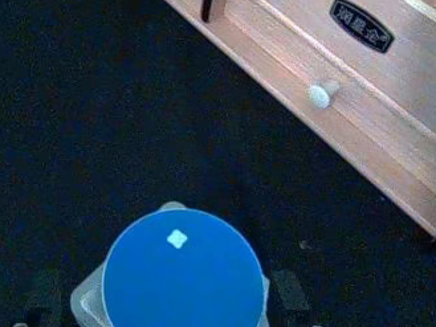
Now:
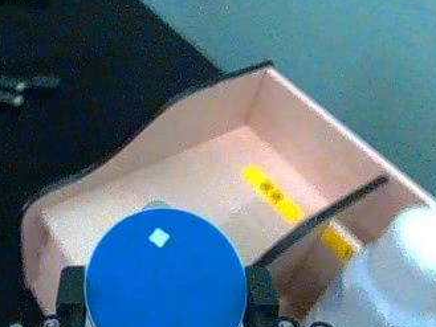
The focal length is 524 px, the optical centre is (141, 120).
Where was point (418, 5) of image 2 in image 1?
out of view
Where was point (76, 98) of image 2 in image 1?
out of view
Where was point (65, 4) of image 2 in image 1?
out of view
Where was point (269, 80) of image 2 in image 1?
out of view
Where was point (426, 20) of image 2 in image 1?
out of view
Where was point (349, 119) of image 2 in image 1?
out of view
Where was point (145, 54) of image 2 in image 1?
out of view
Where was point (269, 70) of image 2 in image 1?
out of view
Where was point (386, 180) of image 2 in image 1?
out of view
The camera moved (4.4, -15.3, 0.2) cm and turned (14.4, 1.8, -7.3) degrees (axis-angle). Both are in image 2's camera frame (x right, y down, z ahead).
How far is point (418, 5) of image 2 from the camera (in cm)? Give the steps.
Match in image 1: out of view, so can't triangulate
Estimated depth ~ 38.3 cm
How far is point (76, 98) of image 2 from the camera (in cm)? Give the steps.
Match in image 1: out of view, so can't triangulate
Estimated depth ~ 51.9 cm
